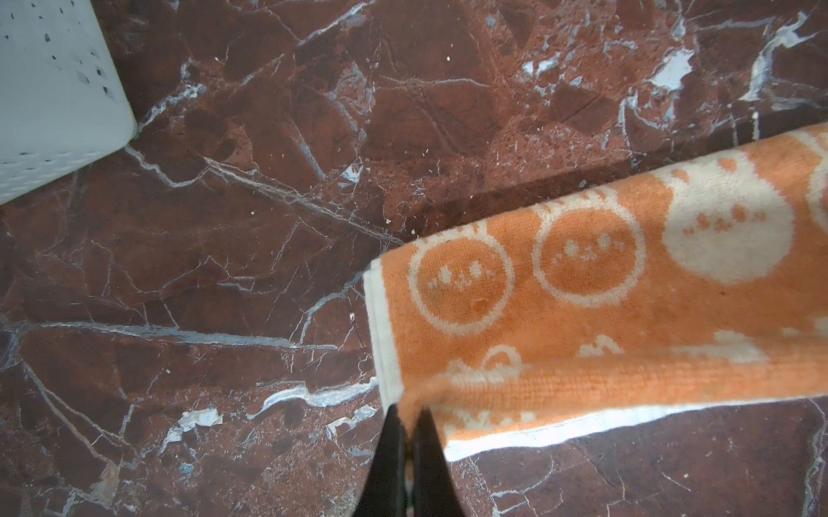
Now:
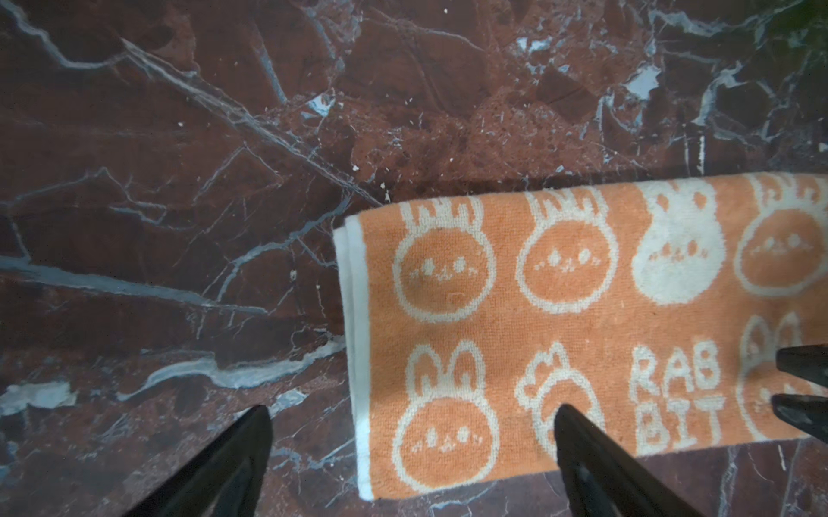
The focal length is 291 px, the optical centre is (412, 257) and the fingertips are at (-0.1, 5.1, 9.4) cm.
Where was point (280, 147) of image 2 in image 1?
[326, 216]
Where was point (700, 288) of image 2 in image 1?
[776, 255]
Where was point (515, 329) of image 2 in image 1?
[547, 327]
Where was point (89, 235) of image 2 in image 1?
[209, 306]
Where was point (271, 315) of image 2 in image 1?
[341, 350]
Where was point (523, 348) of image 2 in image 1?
[564, 346]
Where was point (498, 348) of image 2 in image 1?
[534, 349]
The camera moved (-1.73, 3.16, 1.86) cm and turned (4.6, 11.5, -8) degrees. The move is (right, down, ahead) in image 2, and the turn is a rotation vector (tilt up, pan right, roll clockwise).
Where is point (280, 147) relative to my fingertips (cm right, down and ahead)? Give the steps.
Match in image 1: (326, 216)
Lens distortion: small
Without the rotation = (326, 216) rotated by (-4.6, -11.5, 8) degrees = (265, 221)
Shift in y = 221 - 147 = 74 px
Pixels from centre = 221 - 257 = -36 px
Depth = (focal length · move down - pixels from centre · move ahead) / shift = (291 · 3.16 - (-36) · 1.86) / 74 = (919.56 - (-66.96)) / 74 = 986.52 / 74 = 13.3 cm
Right of the camera ≈ -6.1 cm
Down from the camera ≈ -4.7 cm
Offset = (right, down, depth) - fingertips = (-6.1, -4.7, 13.3) - (-0.1, 5.1, 9.4) = (-6.0, -9.8, 3.9) cm
Would closing now pinch that exact spot? no
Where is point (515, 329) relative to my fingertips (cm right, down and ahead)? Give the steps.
Match in image 1: (547, 327)
Lens distortion: small
Without the rotation = (547, 327) rotated by (-4.6, -11.5, 8) degrees = (472, 360)
Shift in x = 472 - 515 = -43 px
Pixels from centre = 472 - 412 = 60 px
Depth = (focal length · move right - pixels from centre · move ahead) / shift = (291 · (-1.73) - 60 · 1.86) / (-43) = (-503.43 - 111.6) / (-43) = -615.03 / (-43) = 14.3 cm
Right of the camera ≈ 5.1 cm
Down from the camera ≈ 3.3 cm
Offset = (right, down, depth) - fingertips = (5.1, 3.3, 14.3) - (-0.1, 5.1, 9.4) = (5.2, -1.8, 4.9) cm
Would closing now pinch that exact spot? no
